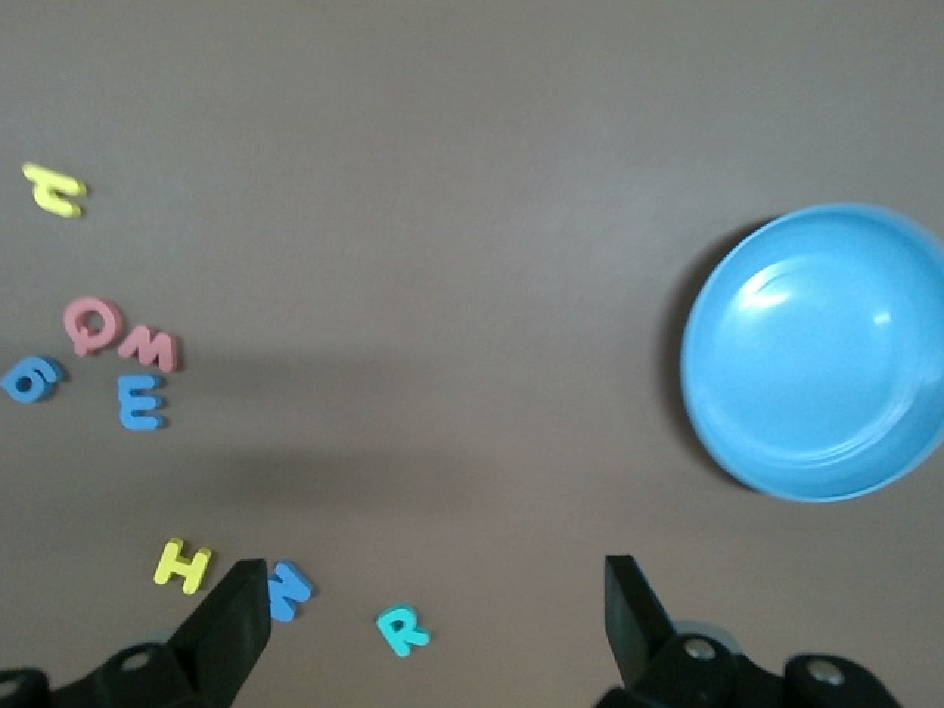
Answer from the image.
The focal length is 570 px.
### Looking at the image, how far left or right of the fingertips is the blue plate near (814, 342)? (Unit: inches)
right 9.7 inches

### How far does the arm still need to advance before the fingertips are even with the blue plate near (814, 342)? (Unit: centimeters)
22.8 centimeters

